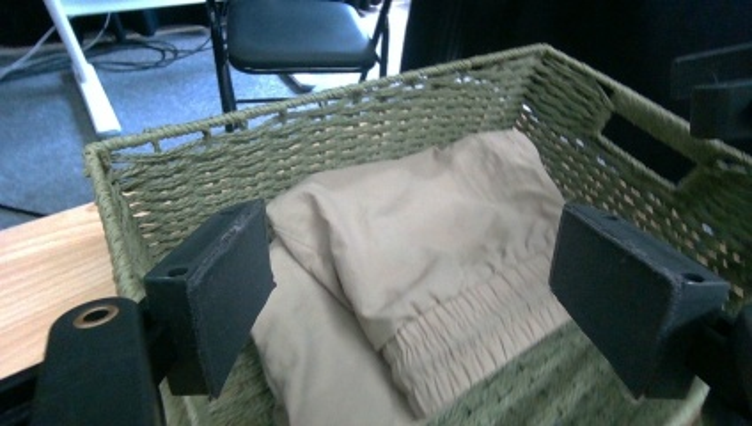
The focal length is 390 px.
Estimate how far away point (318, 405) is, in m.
0.231
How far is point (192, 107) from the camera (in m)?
1.450
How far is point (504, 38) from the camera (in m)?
1.335
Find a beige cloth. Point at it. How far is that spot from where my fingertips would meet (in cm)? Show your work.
Where the fingertips would meet: pixel (408, 238), depth ~ 11.4 cm
Beige cloth: pixel (419, 233), depth ~ 29.7 cm
Ahead = object depth - fingertip depth = 29.7 - 11.4 = 18.3 cm
Right of the fingertips ~ 2.4 cm
Down from the fingertips ~ 0.8 cm
Distance = sqrt(ahead**2 + right**2 + down**2) = sqrt(18.3**2 + 2.4**2 + 0.8**2) = 18.5 cm
